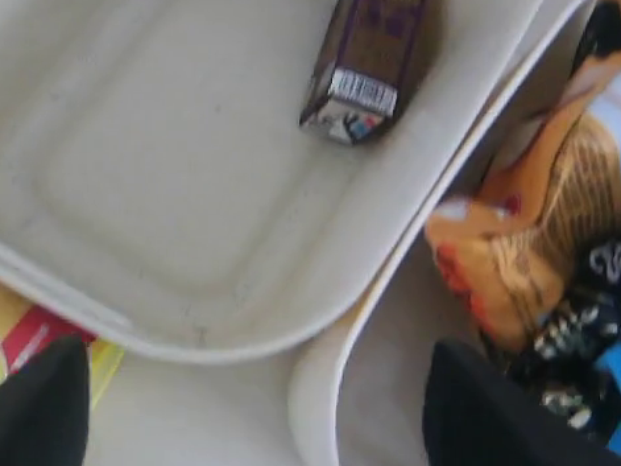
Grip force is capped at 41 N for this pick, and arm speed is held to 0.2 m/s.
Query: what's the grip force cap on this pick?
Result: The grip force is capped at 41 N.
Query: dist the orange foil bag @ (x=562, y=225) to the point at (x=61, y=432)?
Result: 182 mm
Query: Say which is more distant from the camera: the orange foil bag @ (x=562, y=225) or the point at (x=61, y=432).
Result: The orange foil bag @ (x=562, y=225)
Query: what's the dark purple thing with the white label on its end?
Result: a small carton
Query: Could you estimate how far the dark purple carton @ (x=368, y=45) is from the camera?
Result: 297 mm
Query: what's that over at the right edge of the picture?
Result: shiny orange and black bag
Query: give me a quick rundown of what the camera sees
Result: Looking down at off-white bins, with a dark carton in the upper one and a shiny orange and black package off to the right. Part of a red and yellow item shows at the lower left. Dark, blurry gripper fingers poke in at the bottom, and the whole image is soft.
Query: nearer the camera? the point at (x=462, y=388) or the point at (x=147, y=464)
Result: The point at (x=462, y=388)
